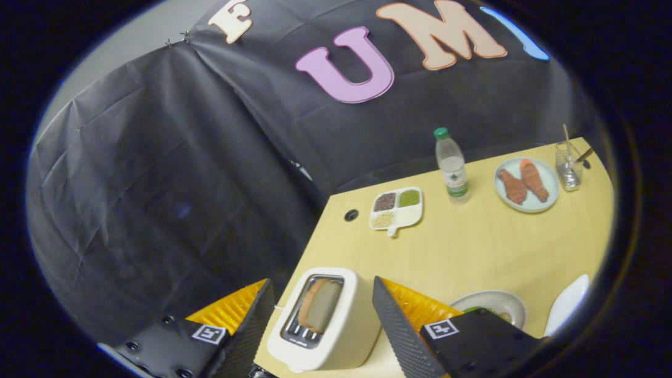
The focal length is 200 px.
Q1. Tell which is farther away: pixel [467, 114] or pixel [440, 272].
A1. Pixel [467, 114] is the farther one.

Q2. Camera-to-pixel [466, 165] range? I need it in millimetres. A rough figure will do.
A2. The depth is 568 mm.

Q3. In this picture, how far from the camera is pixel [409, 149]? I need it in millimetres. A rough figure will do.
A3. Maybe 729 mm.

